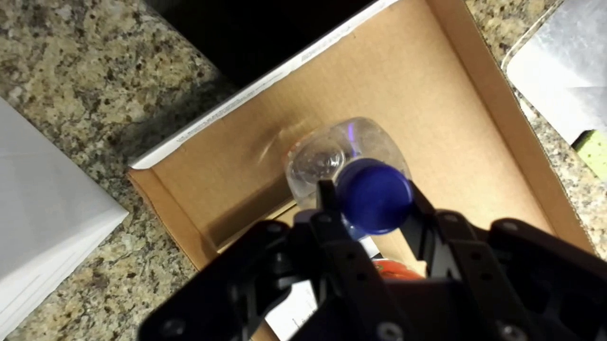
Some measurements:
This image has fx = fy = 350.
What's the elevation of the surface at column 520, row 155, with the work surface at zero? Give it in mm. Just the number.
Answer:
15
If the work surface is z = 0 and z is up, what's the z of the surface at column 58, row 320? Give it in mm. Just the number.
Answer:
0
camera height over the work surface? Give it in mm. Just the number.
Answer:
344
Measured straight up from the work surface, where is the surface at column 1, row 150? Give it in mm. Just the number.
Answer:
72
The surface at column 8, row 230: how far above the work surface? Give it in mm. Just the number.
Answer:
134
